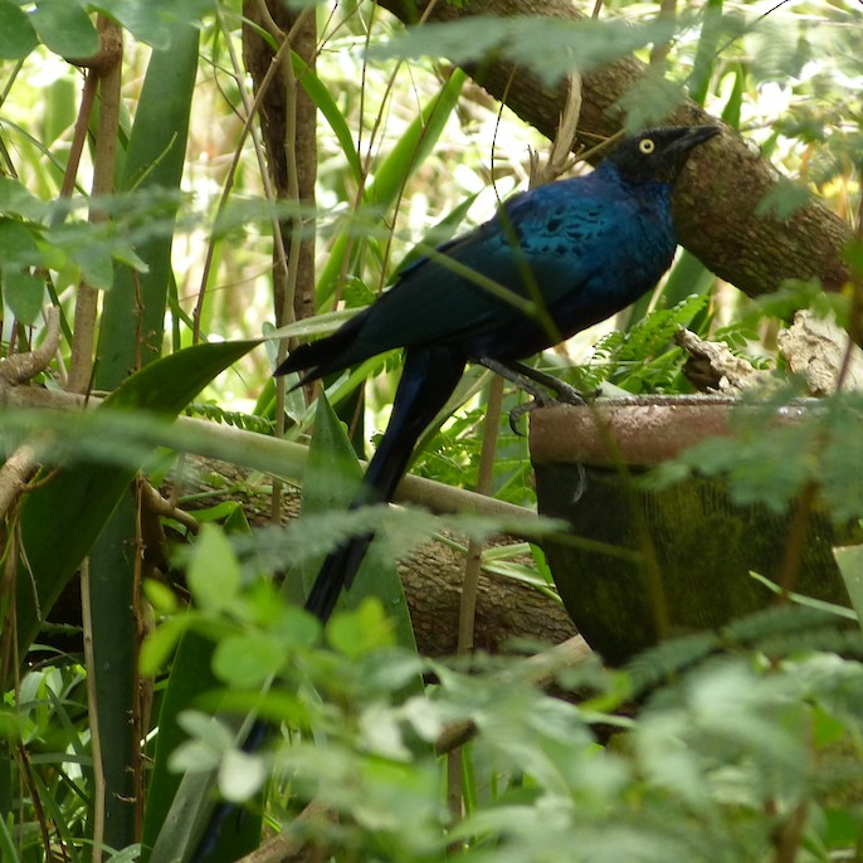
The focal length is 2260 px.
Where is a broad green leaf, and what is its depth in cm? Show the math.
Location: (103, 479)
Endpoints: (18, 645), (199, 344)
Size in pixels = sqrt((199 - 18)**2 + (645 - 344)**2) = 351 px
Physical size ~ 16.9 cm
Depth = focal length * physical size / size in pixels = 2260 * 16.9 / 351 = 108.8 cm
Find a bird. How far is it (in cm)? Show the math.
Location: (503, 302)
Endpoints: (303, 605), (707, 125)
Size in pixels = sqrt((707 - 303)**2 + (605 - 125)**2) = 627 px
Physical size ~ 36.8 cm
Depth = focal length * physical size / size in pixels = 2260 * 36.8 / 627 = 132.6 cm
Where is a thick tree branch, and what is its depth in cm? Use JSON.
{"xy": [618, 84], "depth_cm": 147.0}
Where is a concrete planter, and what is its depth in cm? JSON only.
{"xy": [730, 541], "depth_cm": 100.2}
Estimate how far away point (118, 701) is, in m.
1.140
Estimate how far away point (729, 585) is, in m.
1.009
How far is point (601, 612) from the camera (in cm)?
105.4
